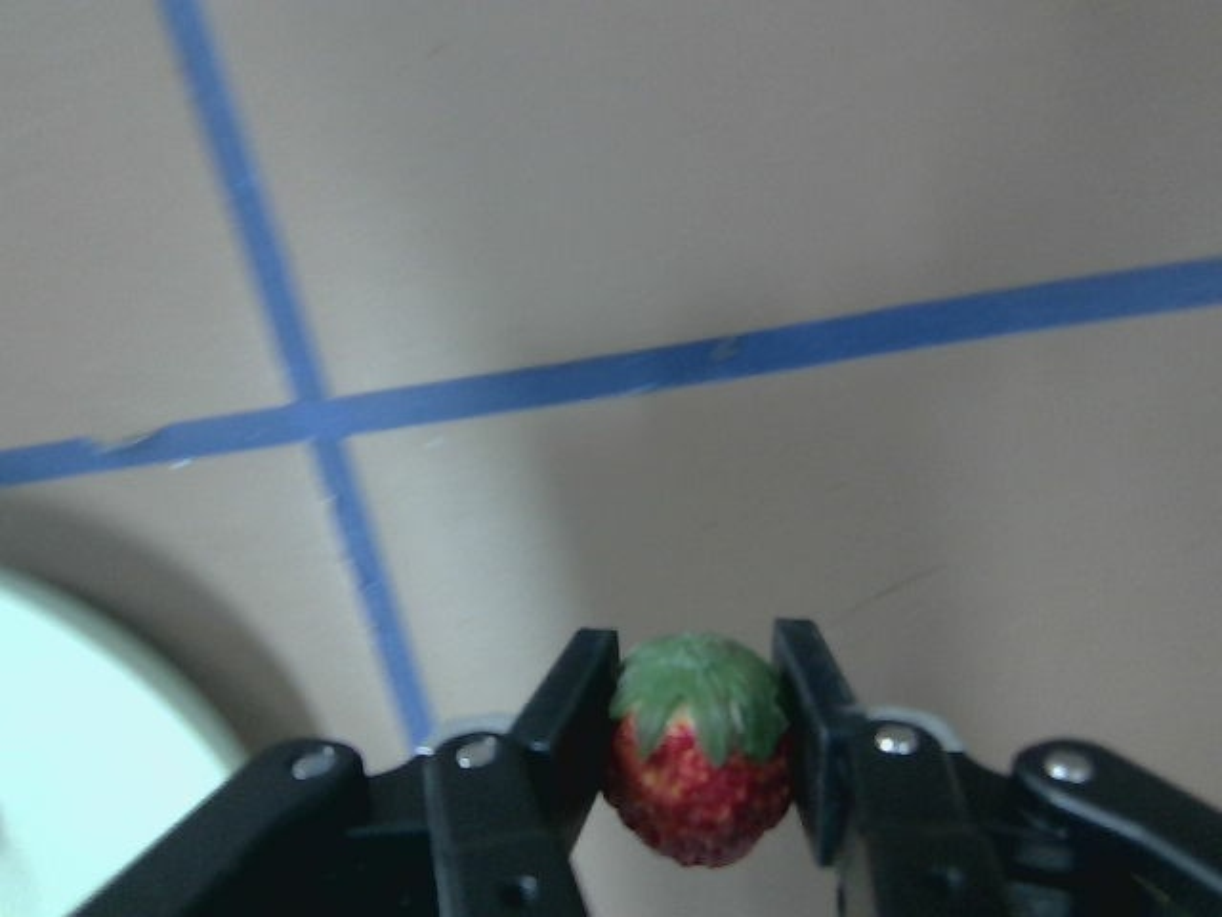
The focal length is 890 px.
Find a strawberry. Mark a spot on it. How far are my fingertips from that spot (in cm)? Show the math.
Where the fingertips would meet: pixel (690, 673), depth ~ 15.9 cm
Strawberry: pixel (697, 772), depth ~ 12.5 cm
Ahead = object depth - fingertip depth = 12.5 - 15.9 = -3.4 cm
Right of the fingertips ~ -0.1 cm
Down from the fingertips ~ 0.6 cm
Straight-line distance = sqrt(ahead**2 + right**2 + down**2) = sqrt((-3.4)**2 + (-0.1)**2 + 0.6**2) = 3.5 cm
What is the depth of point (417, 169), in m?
0.193
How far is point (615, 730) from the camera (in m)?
0.133
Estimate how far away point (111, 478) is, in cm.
22.7
